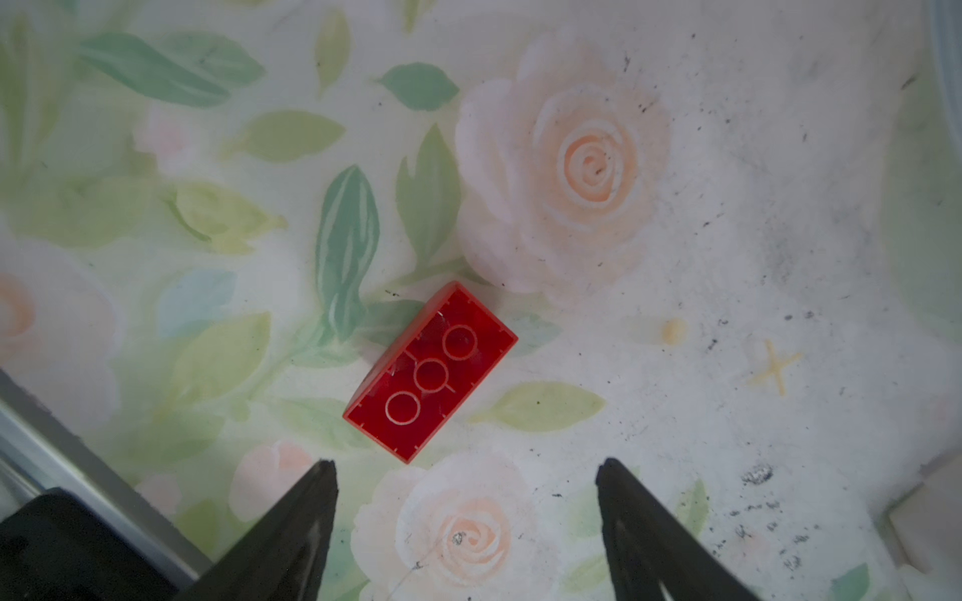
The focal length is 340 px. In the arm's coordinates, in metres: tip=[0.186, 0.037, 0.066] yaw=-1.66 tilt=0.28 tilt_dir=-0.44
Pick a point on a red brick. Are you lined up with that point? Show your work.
Red brick: at (431, 372)
Where the gripper would land: (462, 413)
Gap right in the image ≈ -0.011 m
Gap up in the image ≈ 0.016 m
Image right, in the arm's axes = (cos(yaw), sin(yaw)) = (cos(-1.66), sin(-1.66)) = (-0.089, -0.996)
Image up, in the arm's axes = (-sin(yaw), cos(yaw)) = (0.996, -0.089)
Move = gap right × image right + gap up × image up = -0.011 × (-0.089, -0.996) + 0.016 × (0.996, -0.089) = (0.017, 0.010) m
Target = tip + move = (0.186, 0.037) + (0.017, 0.010) = (0.203, 0.047) m
Distance to move = √(0.017² + 0.010²) = 0.01972 m
Lined up (within 0.02 m)? 0.01972 < 0.02, so yes
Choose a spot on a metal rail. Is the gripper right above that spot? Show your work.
Metal rail: at (78, 452)
Where the gripper would land: (462, 413)
Gap right in the image ≈ -0.155 m
Gap up in the image ≈ -0.019 m
Image right, in the arm's axes = (cos(yaw), sin(yaw)) = (cos(-1.66), sin(-1.66)) = (-0.089, -0.996)
Image up, in the arm's axes = (-sin(yaw), cos(yaw)) = (0.996, -0.089)
Move = gap right × image right + gap up × image up = -0.155 × (-0.089, -0.996) + (-0.019) × (0.996, -0.089) = (-0.005, 0.156) m
Target = tip + move = (0.186, 0.037) + (-0.005, 0.156) = (0.181, 0.193) m
Distance to move = √((-0.005)² + 0.156²) = 0.156 m
Lined up (within 0.02 m)? 0.156 ≥ 0.02, so no
